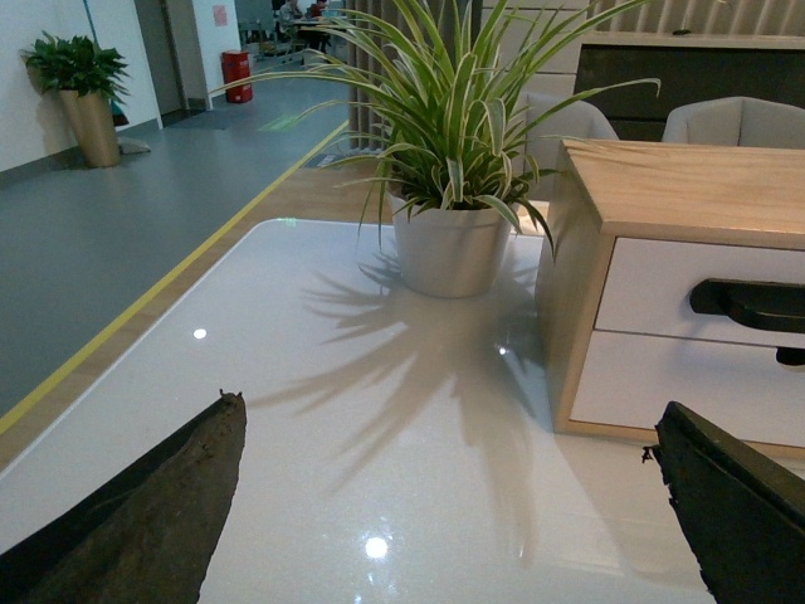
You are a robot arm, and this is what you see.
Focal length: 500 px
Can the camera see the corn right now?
No
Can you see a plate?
No
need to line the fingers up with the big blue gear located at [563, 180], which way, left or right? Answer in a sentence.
This image doesn't seem to have a big blue gear in it.
